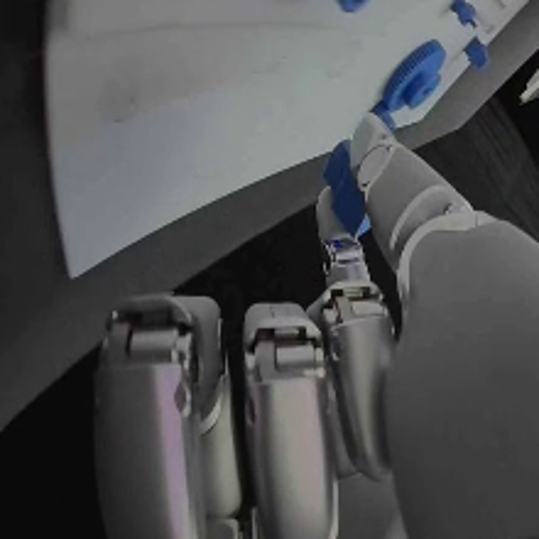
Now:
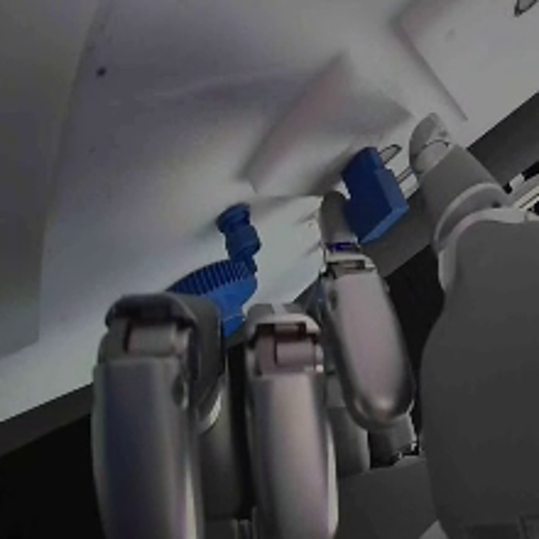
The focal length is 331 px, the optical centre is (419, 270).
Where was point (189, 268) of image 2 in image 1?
[418, 42]
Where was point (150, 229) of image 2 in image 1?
out of view
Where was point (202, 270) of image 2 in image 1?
[424, 45]
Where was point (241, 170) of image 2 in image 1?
out of view
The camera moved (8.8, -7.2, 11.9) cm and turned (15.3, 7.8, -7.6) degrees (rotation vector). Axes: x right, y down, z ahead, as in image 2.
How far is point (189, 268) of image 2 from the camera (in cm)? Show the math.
Match in image 1: (418, 42)
Lens distortion: too large to triangulate
Depth ≈ 13.2 cm
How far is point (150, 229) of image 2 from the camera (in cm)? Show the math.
Match in image 1: out of view, so can't triangulate
Depth ≈ 9.1 cm
